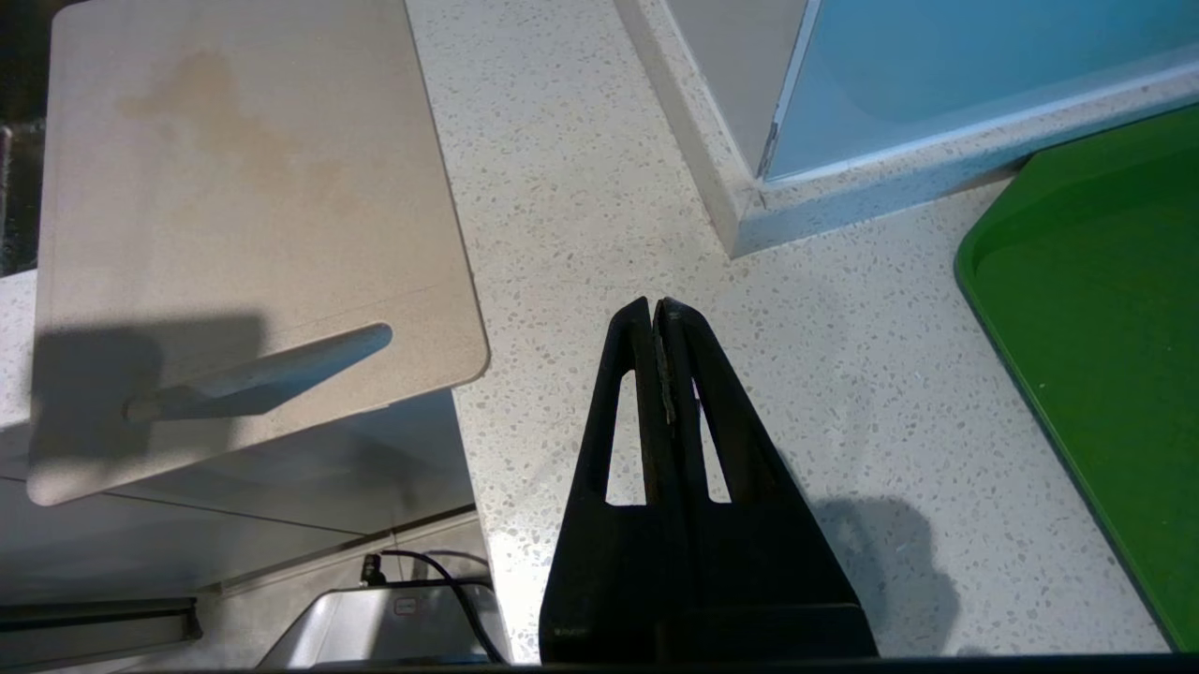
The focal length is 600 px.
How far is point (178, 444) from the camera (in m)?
0.32
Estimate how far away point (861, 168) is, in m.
0.31
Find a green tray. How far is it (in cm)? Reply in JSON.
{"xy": [1096, 319], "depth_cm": 30.7}
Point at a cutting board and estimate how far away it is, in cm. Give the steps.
Location: (253, 215)
Edge pixels: (38, 261), (443, 162)
Apparent span = sqrt((443 - 38)^2 + (261 - 162)^2) = 417 px
Actual span ≈ 25.4 cm
Distance from the camera = focal length * actual span / apparent span = 600 * 25.4 / 417 = 36.5 cm
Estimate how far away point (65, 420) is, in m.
0.33
